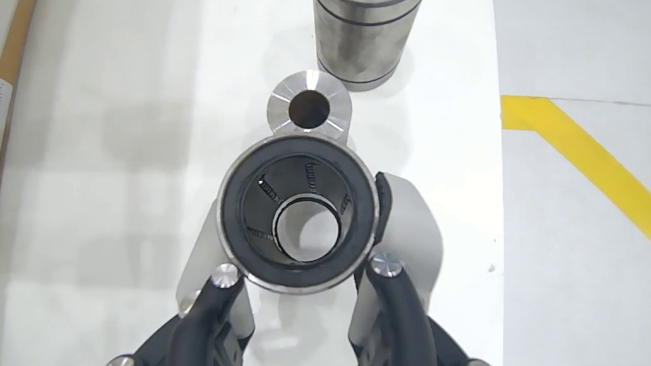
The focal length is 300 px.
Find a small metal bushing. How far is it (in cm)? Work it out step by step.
Position in the image: (310, 106)
Edge pixels: (268, 98), (351, 109)
Size in the image = √((351 − 268)² + (109 − 98)²) = 84 px
Real size ≈ 3.7 cm
Distance = focal length × real size / size in the image = 300 × 3.7 / 84 = 13.2 cm
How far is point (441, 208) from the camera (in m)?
0.17
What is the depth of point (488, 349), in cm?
15.6
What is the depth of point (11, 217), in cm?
19.3
